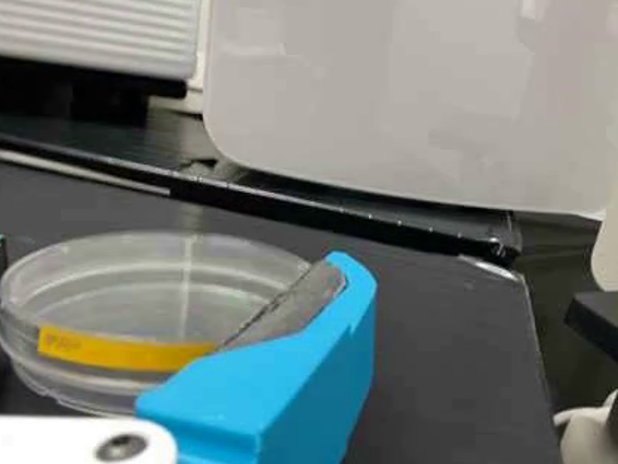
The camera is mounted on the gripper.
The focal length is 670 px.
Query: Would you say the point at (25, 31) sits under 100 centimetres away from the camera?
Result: Yes.
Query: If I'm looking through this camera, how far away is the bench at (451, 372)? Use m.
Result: The depth is 0.214 metres.
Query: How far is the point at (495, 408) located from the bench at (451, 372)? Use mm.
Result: Around 21 millimetres.
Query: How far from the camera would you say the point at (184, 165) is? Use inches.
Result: About 17.3 inches from the camera.
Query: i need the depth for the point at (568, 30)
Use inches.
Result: That's 14.7 inches.
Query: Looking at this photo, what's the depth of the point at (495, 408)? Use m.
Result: Around 0.197 metres.
